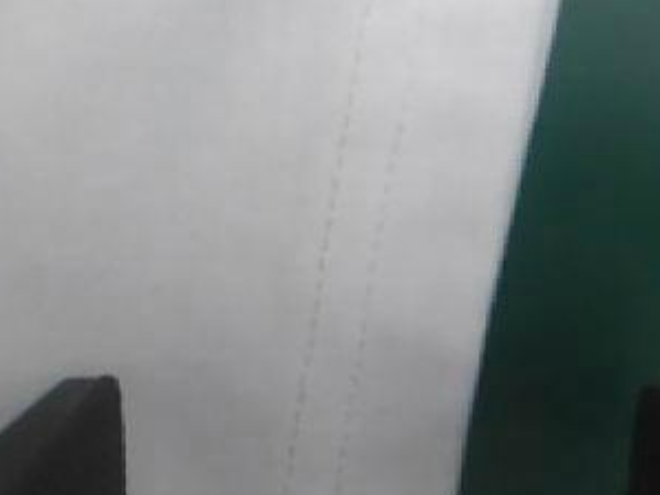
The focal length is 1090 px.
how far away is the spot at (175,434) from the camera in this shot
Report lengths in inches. It's 5.5 inches away.
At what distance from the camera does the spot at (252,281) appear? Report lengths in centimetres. The depth is 13.2 centimetres.
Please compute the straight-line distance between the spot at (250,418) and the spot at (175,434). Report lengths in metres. Estimated: 0.010 metres.
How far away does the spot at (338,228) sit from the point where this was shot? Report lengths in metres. It's about 0.129 metres away.
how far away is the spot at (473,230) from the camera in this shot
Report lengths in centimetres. Looks like 12.9 centimetres.
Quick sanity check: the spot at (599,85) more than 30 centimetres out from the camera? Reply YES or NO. NO
